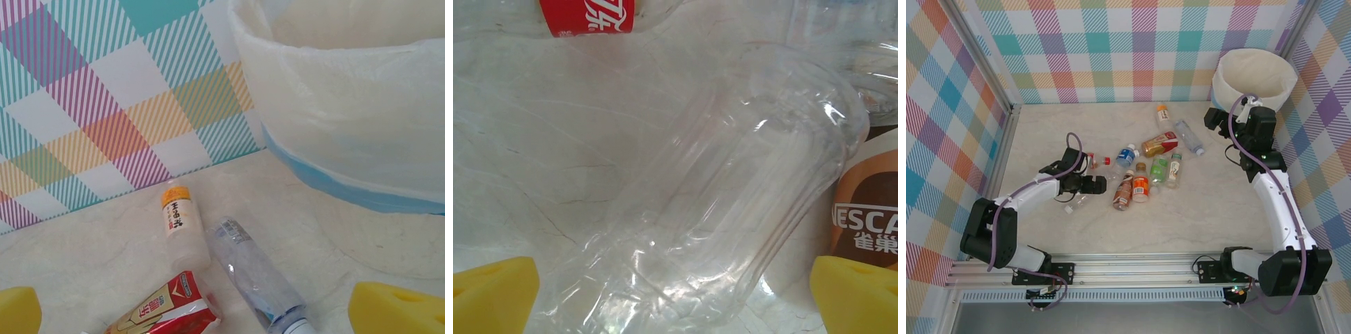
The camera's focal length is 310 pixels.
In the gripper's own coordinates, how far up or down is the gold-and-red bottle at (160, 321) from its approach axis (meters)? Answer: down by 0.232
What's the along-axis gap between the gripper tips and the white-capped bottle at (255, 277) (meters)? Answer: 0.212
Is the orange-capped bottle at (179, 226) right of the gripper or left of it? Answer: left
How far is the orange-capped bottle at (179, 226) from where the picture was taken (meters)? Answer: 0.447
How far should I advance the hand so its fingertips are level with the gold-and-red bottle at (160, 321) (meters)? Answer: 0.186
